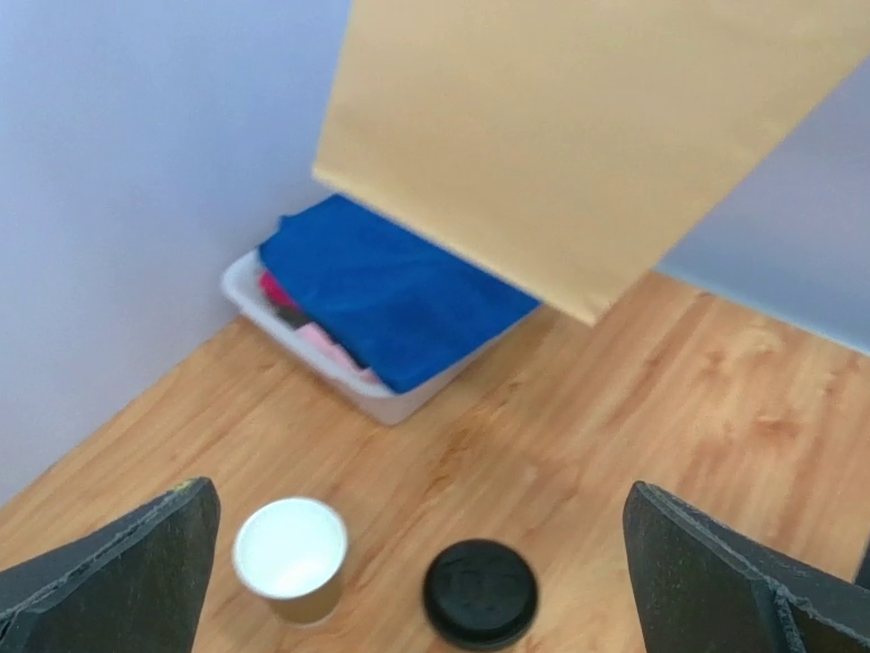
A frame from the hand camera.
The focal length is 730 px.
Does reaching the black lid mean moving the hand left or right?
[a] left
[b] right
b
